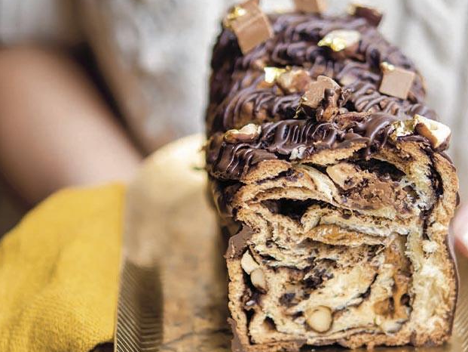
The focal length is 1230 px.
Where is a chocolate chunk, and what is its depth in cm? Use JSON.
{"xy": [251, 28], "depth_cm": 64.2}
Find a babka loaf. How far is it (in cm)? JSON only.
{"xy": [329, 183], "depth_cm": 56.3}
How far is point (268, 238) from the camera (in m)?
0.582
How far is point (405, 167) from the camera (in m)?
0.563
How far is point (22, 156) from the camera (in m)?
0.813
